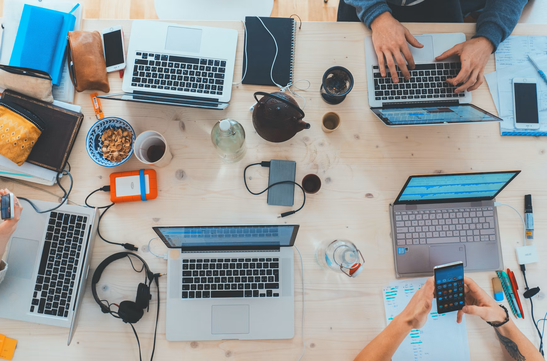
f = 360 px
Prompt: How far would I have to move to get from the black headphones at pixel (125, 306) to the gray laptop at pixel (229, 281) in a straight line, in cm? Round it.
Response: Best guess: 28 centimeters.

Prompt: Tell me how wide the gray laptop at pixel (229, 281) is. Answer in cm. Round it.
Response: Around 35 centimeters, I'd say.

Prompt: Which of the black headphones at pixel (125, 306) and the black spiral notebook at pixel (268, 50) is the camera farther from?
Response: The more distant is the black spiral notebook.

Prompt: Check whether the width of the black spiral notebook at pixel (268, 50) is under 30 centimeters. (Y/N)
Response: Y.

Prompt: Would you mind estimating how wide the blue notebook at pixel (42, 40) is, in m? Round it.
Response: About 0.15 meters across.

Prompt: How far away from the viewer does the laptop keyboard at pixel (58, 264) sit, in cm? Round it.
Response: Maybe 98 centimeters.

